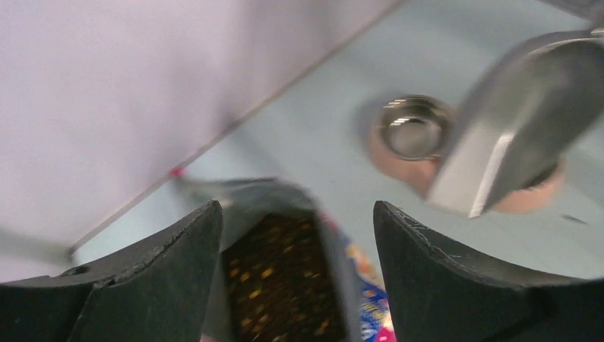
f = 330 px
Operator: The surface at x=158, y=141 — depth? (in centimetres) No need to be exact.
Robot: The camera is 66 cm from the surface at x=158, y=141.
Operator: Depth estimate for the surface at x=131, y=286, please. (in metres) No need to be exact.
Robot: It's 0.07 m away.
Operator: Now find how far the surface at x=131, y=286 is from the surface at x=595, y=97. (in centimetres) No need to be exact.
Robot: About 26 cm.
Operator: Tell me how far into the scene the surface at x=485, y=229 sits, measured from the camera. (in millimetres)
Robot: Its depth is about 516 mm.
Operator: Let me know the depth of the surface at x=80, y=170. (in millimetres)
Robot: The depth is 607 mm.
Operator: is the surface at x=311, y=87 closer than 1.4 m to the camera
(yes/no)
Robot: Yes
